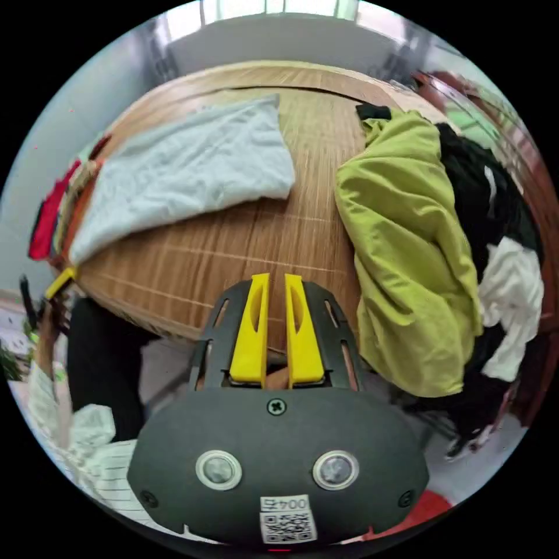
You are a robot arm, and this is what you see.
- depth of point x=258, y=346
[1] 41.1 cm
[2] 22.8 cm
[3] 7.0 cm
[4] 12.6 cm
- [3] 7.0 cm
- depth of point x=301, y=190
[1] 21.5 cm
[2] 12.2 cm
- [1] 21.5 cm
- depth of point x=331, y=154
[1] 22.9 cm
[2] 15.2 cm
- [1] 22.9 cm
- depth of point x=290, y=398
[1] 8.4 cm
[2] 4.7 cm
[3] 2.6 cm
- [2] 4.7 cm
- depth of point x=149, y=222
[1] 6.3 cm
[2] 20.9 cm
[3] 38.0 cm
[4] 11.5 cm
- [2] 20.9 cm
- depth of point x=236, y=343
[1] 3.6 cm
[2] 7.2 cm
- [2] 7.2 cm
